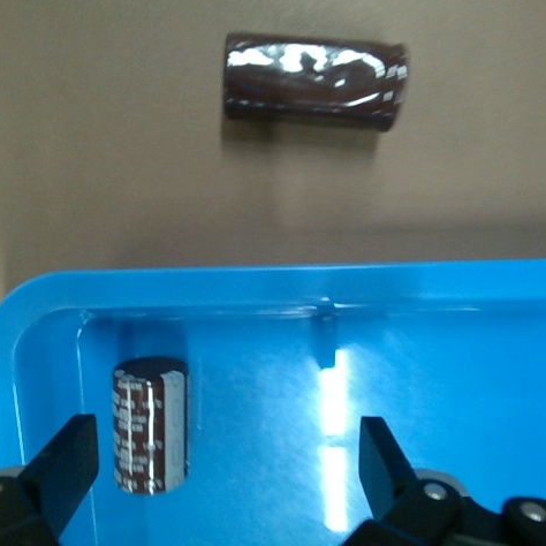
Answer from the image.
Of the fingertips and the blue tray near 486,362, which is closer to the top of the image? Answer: the blue tray near 486,362
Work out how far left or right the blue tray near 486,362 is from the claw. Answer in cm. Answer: 10.8 centimeters right
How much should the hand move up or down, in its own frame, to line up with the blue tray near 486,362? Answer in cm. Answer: 2.3 centimeters up
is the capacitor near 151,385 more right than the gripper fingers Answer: no
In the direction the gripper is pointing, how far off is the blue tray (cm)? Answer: about 2.6 centimeters
